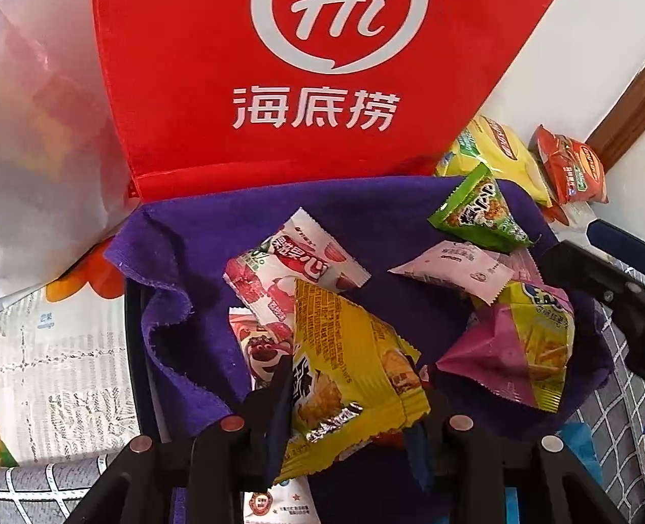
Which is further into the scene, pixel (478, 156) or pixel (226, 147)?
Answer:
The more distant is pixel (478, 156).
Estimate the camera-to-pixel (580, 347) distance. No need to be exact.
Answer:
Depth: 7 inches.
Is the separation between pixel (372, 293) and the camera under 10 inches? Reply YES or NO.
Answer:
YES
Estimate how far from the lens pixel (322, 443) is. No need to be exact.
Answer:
Maybe 3 inches.
